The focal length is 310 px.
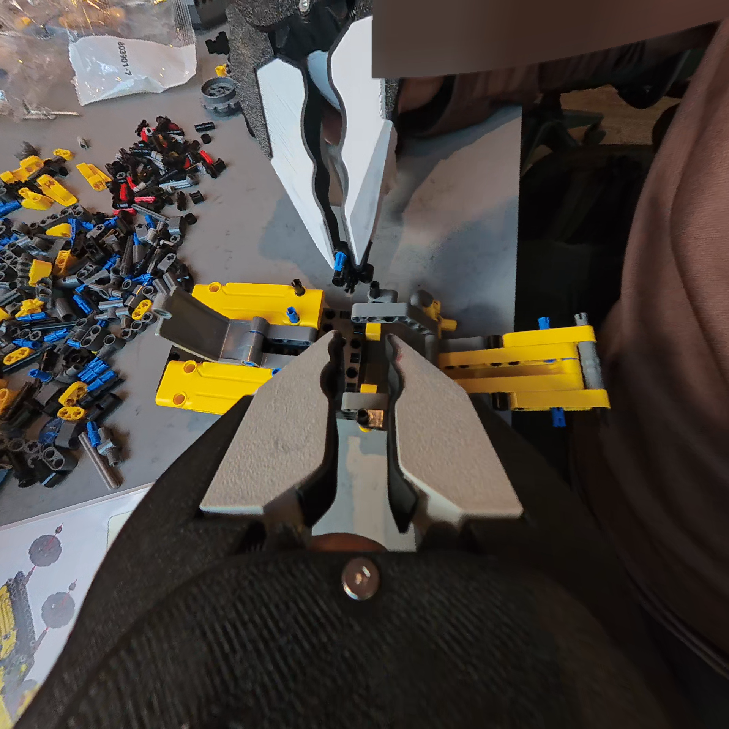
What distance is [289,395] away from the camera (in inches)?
3.73

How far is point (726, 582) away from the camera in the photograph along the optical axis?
0.486 ft

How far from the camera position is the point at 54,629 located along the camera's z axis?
0.141m

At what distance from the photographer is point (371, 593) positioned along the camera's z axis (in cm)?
4.9

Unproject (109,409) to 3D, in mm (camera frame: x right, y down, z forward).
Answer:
(-149, 26, 178)

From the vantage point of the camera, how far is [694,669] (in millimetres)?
190

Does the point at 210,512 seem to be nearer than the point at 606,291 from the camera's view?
Yes

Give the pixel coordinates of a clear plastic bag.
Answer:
(118, 59)

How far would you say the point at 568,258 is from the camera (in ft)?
0.994

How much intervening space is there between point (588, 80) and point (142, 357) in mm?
425

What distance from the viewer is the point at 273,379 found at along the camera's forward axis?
0.101m

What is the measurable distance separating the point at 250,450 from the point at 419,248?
183 mm

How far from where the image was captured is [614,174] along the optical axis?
562mm

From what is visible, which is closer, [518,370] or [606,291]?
[518,370]

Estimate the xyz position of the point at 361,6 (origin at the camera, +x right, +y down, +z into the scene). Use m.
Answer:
(-0.001, -0.153, 0.131)

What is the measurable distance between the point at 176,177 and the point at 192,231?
53 millimetres

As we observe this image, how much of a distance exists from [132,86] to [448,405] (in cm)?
40.7

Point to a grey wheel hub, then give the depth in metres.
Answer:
(219, 92), 0.269 metres

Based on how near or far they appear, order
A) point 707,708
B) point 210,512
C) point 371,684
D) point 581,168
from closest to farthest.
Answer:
point 371,684 < point 210,512 < point 707,708 < point 581,168
